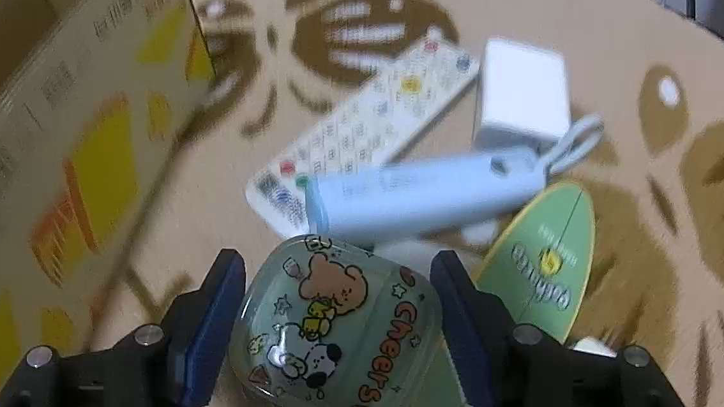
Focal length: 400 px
[request] Hey, quick question: would the pale blue tube be too wide for the gripper if the fingers open to 2 centimeters? Return a boolean.
[reply] True
[request] compared to the pale blue tube, is the translucent green cartoon-printed case @ x=339, y=327 closer to or farther from the camera?
[reply] closer
[request] in the photo, does the translucent green cartoon-printed case @ x=339, y=327 have to go down or up to get to the pale blue tube?
[reply] up
